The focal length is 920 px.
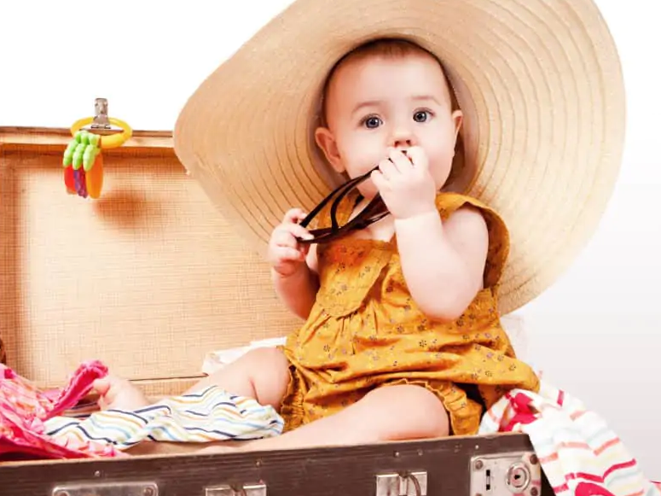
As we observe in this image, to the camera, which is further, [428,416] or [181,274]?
[181,274]

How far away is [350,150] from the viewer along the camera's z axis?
3.84ft

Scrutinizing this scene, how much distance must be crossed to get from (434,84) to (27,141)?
27.2 inches

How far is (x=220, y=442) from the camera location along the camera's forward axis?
1.09 meters

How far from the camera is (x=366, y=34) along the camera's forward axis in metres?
1.14

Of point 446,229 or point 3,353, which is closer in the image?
point 446,229

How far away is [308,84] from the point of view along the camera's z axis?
47.4 inches

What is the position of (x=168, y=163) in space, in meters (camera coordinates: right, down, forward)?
(-0.28, -0.15, 1.58)

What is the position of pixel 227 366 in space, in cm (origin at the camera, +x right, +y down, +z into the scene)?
(-14, 16, 125)

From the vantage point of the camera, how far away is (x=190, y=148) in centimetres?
123

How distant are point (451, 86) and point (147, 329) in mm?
651

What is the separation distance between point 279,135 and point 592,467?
1.94ft

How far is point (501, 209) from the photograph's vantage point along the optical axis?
124 centimetres

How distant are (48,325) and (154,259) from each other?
209 mm

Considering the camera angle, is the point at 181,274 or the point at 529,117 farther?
the point at 181,274

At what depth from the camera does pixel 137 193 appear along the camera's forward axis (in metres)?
1.55

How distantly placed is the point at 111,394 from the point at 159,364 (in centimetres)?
28

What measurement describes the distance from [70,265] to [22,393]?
13.8 inches

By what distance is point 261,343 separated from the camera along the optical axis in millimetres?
1457

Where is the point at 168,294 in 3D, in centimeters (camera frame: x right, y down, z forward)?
(-28, 8, 154)

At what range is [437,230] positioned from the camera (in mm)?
1061
